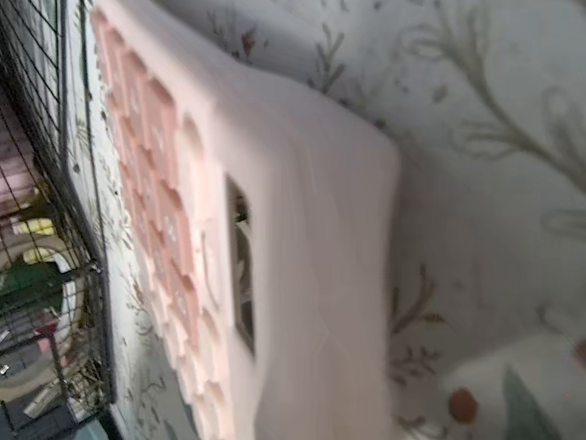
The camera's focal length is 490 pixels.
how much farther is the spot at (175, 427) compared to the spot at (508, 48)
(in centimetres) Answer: Approximately 21.4 cm.
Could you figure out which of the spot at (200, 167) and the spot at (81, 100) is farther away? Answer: The spot at (81, 100).
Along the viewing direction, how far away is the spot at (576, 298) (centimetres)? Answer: Approximately 6.6 cm.
